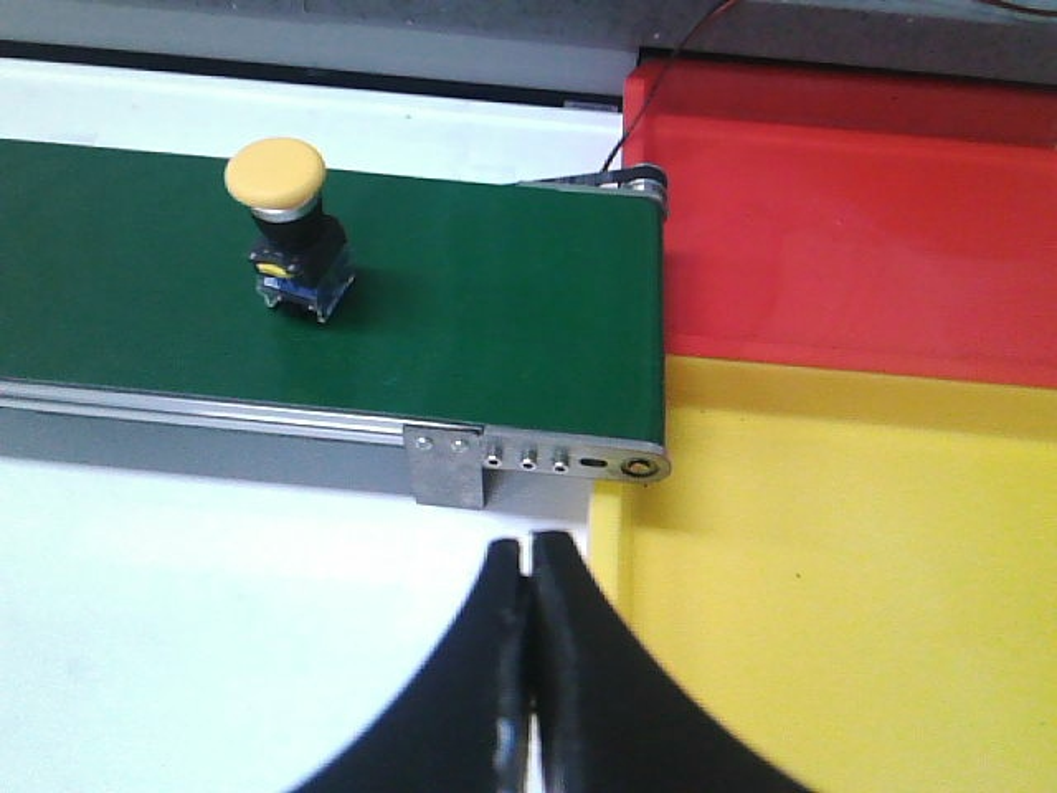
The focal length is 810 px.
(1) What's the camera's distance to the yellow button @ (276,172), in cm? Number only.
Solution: 31.0
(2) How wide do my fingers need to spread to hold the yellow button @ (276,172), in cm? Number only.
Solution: 3.6
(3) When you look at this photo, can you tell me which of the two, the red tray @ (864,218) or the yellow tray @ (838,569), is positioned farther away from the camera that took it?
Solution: red tray
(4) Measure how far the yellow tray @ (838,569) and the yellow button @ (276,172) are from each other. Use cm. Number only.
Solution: 30.0
